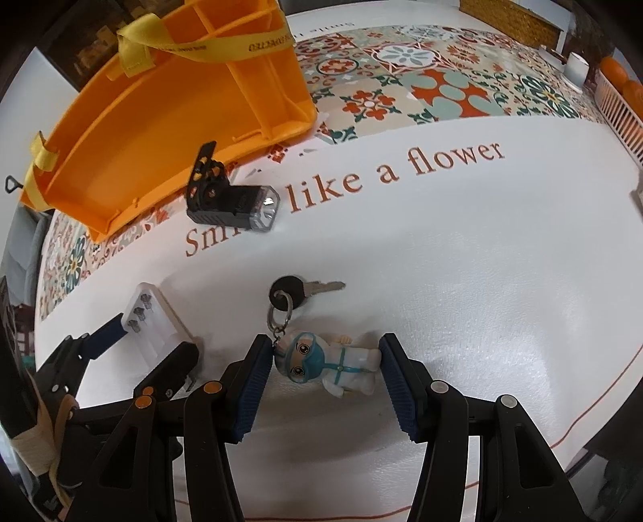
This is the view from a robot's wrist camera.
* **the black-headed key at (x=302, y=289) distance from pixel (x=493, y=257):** 12.3 cm.
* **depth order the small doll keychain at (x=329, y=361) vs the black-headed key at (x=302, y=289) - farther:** The black-headed key.
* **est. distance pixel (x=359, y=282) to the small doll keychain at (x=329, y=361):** 5.5 cm.
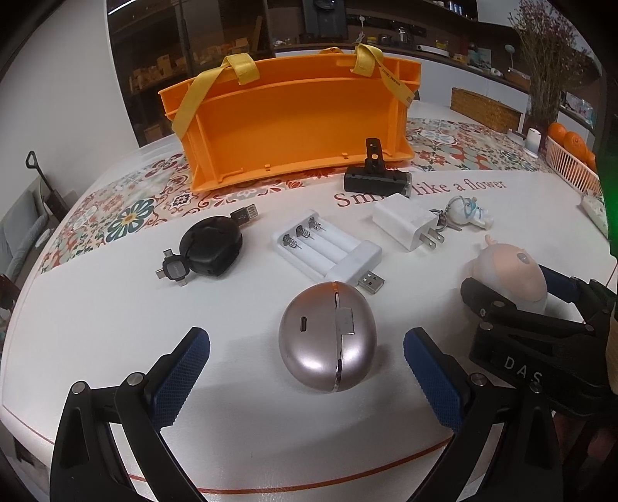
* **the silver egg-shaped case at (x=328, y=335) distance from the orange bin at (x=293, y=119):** 22.5 cm.
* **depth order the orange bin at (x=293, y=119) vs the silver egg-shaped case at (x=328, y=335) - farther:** The orange bin.
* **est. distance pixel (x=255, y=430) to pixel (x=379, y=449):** 6.7 cm.
